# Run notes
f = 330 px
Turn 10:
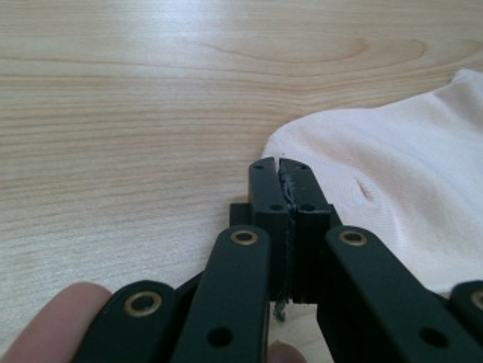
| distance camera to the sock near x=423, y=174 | 4.5 inches |
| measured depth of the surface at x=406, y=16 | 7.8 inches |
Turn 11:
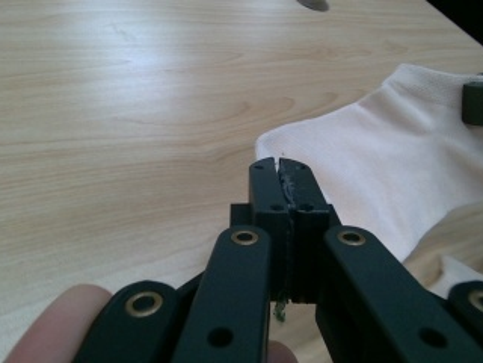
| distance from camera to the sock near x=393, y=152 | 6.9 inches |
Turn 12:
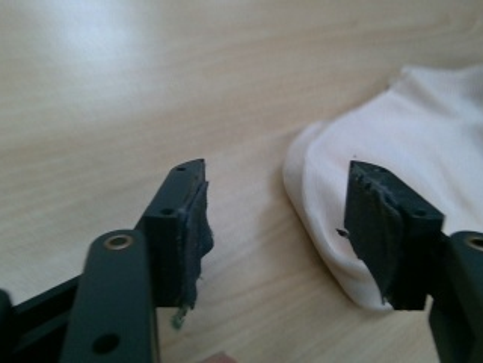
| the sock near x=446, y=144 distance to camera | 7.4 inches |
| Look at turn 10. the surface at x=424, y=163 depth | 4.7 inches |
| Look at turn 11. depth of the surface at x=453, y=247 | 8.6 inches |
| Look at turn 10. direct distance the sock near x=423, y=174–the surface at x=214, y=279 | 3.5 inches |
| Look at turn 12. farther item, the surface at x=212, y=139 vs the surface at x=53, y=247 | the surface at x=212, y=139 |
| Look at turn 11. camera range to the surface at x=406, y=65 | 7.5 inches |
